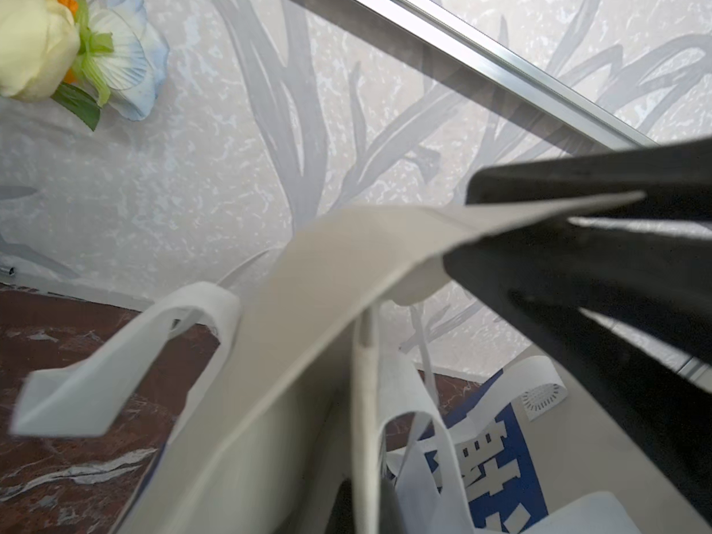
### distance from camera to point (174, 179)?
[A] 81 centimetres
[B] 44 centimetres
B

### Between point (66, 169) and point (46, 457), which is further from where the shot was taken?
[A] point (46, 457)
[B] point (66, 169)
B

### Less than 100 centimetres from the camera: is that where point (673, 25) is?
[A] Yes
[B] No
A

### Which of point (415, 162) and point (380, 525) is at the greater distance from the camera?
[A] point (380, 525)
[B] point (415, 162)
B

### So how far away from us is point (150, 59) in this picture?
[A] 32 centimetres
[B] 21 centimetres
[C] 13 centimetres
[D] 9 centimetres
A

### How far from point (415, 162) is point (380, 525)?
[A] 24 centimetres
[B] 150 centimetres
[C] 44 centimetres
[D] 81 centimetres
C

